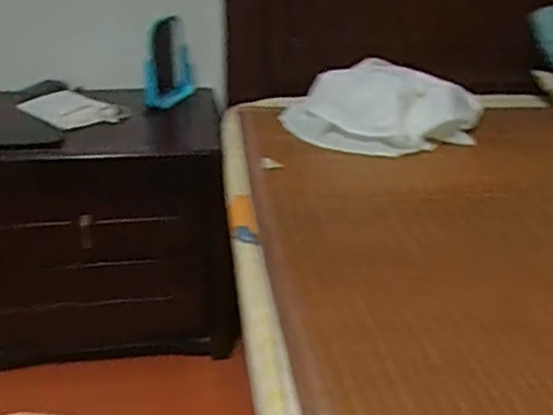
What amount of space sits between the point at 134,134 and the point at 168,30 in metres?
0.23

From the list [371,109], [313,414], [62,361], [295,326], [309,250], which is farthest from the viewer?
[62,361]

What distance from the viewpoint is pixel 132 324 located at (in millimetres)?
1271

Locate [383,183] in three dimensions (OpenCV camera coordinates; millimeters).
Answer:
(170, -38, 991)

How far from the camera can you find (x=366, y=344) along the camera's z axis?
630 millimetres

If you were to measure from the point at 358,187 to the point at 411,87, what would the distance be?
11.67 inches

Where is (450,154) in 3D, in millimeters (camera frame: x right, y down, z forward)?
(310, -94, 1113)

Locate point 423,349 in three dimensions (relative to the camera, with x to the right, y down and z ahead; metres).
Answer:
(0.148, 0.143, 0.632)

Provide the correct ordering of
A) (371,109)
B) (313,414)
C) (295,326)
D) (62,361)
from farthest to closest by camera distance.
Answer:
(62,361), (371,109), (295,326), (313,414)

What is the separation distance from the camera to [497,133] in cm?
118.1

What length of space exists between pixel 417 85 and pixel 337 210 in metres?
0.38

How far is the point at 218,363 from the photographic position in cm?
134.0

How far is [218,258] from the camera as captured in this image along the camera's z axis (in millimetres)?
1262

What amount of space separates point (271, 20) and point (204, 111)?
0.886ft

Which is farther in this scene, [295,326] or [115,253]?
[115,253]

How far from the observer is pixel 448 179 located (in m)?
1.04

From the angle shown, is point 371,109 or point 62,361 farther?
point 62,361

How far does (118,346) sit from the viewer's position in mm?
1286

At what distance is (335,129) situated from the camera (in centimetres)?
111.6

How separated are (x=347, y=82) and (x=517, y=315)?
2.021ft

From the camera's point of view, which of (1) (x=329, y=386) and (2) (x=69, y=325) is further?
(2) (x=69, y=325)

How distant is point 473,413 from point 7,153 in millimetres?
824

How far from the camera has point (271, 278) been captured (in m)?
0.76
